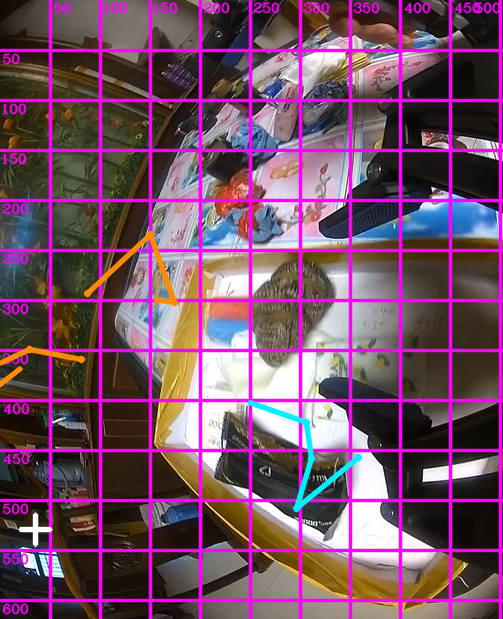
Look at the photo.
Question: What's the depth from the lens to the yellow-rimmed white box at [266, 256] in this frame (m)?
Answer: 0.220

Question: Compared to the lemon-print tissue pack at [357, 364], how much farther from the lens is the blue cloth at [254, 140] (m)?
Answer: 0.136

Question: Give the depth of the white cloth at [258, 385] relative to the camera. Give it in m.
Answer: 0.199

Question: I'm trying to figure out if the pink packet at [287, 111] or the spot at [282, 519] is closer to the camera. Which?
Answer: spot at [282, 519]

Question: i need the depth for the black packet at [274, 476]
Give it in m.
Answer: 0.155

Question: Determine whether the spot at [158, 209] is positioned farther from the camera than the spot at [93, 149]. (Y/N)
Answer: N

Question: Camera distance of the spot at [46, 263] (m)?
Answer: 0.996

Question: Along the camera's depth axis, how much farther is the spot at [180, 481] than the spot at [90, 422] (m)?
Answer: 0.301

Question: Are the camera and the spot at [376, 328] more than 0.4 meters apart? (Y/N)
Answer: N

